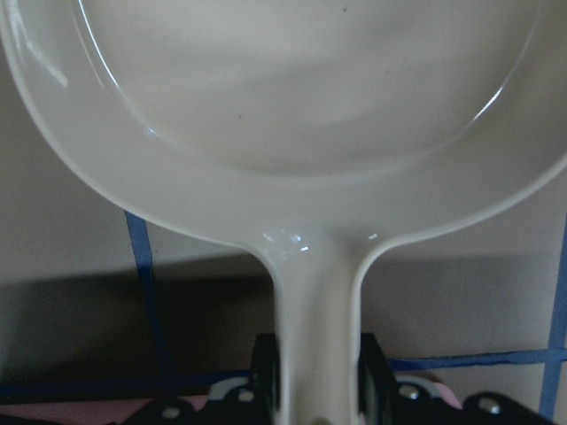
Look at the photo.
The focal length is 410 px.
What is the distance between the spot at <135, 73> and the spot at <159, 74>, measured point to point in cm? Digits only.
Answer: 1.0
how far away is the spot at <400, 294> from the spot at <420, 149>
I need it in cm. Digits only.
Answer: 8.9
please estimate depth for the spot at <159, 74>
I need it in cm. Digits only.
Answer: 18.9
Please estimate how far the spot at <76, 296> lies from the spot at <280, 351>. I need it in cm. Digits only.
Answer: 15.6
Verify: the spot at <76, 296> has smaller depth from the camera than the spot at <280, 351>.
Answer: No.
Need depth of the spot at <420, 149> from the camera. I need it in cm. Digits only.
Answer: 19.3
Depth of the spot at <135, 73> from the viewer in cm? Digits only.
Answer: 18.8
